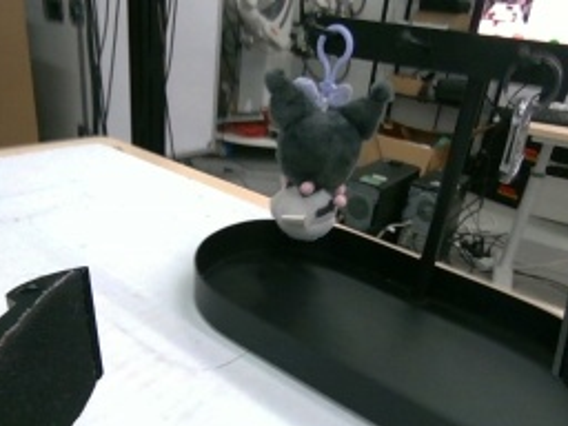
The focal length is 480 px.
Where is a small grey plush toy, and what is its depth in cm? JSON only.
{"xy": [322, 132], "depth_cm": 34.1}
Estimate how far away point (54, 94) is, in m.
2.220
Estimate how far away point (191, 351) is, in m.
0.300
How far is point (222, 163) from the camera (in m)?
2.894
